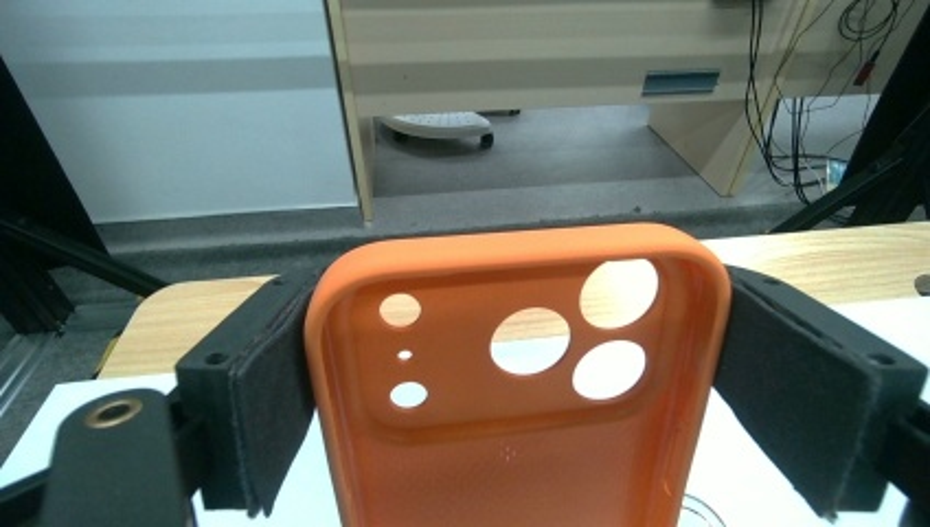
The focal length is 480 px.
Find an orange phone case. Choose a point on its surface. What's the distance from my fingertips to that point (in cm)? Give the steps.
Where the fingertips would meet: pixel (506, 294), depth ~ 11.4 cm
Orange phone case: pixel (507, 449), depth ~ 9.3 cm
Ahead = object depth - fingertip depth = 9.3 - 11.4 = -2.1 cm
Right of the fingertips ~ -0.1 cm
Down from the fingertips ~ 2.9 cm
Total distance = sqrt(ahead**2 + right**2 + down**2) = sqrt((-2.1)**2 + (-0.1)**2 + 2.9**2) = 3.6 cm
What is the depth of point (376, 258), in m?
0.071
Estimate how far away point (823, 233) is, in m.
0.379
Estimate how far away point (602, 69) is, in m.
1.275
